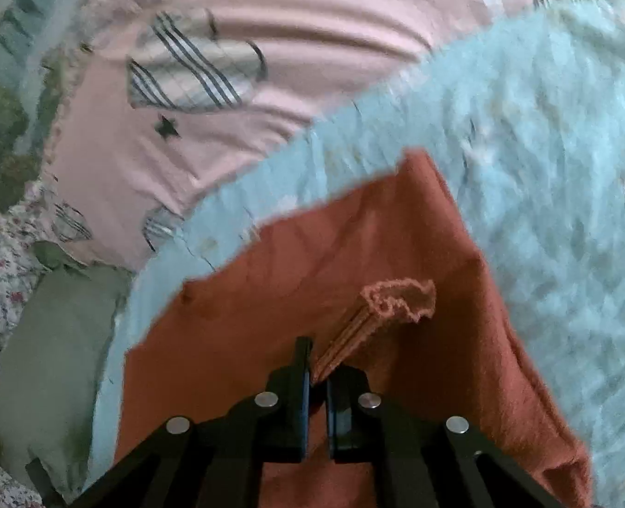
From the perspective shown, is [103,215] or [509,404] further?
[103,215]

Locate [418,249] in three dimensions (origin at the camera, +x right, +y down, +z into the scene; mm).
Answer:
(60, -3, 153)

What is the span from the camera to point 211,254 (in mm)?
369

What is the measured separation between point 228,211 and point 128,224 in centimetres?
27.9

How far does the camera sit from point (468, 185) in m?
0.170

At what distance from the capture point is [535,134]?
0.141 m

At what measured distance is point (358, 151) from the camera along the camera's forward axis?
0.913ft

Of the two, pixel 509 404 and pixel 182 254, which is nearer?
pixel 509 404

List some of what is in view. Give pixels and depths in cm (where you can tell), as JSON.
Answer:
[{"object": "green cushion", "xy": [53, 355]}, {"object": "sweater", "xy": [280, 290], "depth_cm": 21.9}, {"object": "bedcover", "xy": [572, 174]}]

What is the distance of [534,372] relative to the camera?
8.3 centimetres

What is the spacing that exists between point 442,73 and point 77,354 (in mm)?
807

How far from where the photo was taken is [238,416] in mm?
65

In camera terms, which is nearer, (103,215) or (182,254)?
(182,254)

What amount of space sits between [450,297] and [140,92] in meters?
0.445

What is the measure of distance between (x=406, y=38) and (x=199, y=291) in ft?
1.259

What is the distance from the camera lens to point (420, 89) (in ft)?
0.839

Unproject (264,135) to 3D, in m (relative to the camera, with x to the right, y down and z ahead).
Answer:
(-0.069, -0.170, 0.380)

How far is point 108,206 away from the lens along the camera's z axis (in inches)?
18.03
